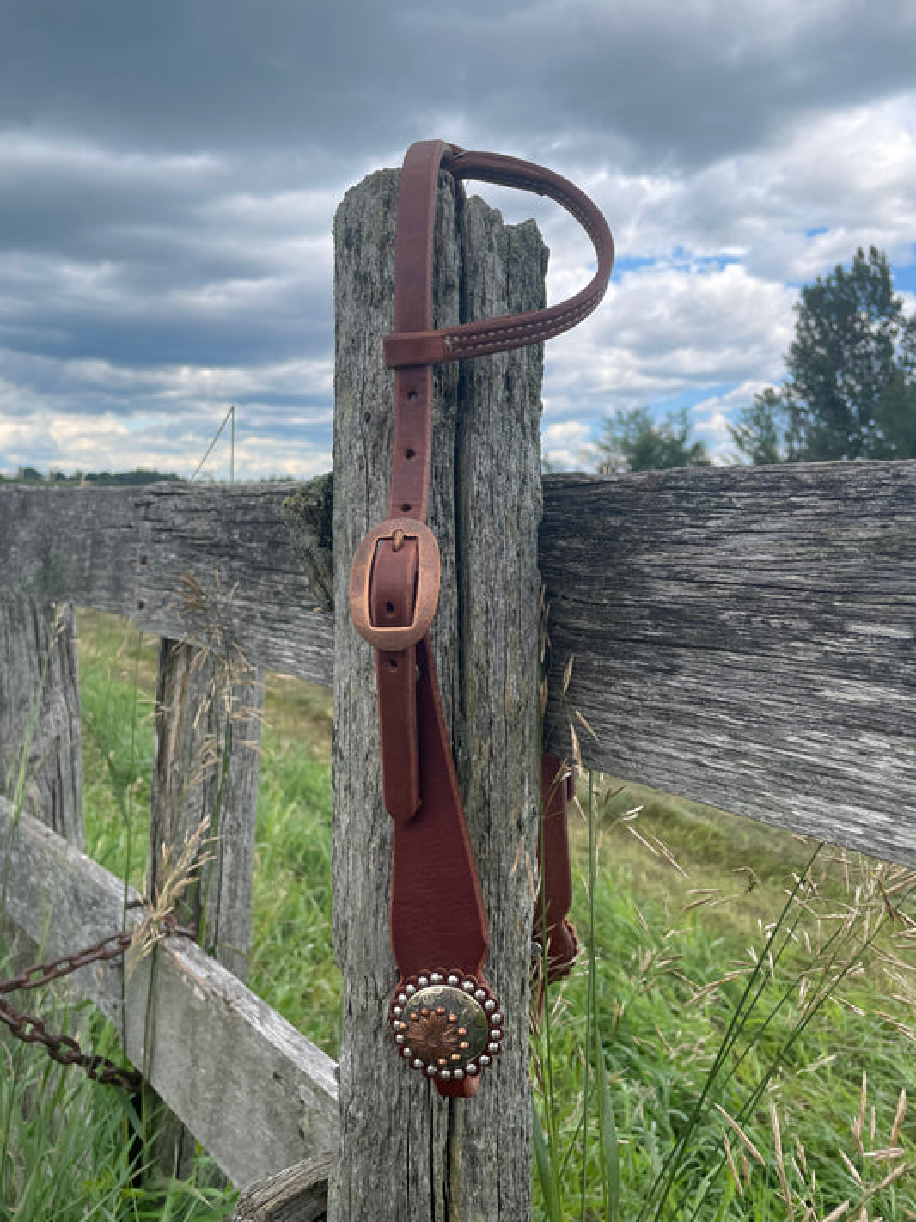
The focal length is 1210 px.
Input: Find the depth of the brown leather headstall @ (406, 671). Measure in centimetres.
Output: 52.0
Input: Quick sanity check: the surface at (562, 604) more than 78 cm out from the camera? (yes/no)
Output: no
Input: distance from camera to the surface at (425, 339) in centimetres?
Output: 53.7
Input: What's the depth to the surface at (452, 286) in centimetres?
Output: 56.3
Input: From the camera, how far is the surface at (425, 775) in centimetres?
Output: 54.3
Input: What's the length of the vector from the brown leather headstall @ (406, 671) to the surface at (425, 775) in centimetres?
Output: 5.4
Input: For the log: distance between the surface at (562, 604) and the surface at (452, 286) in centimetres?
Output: 15.7
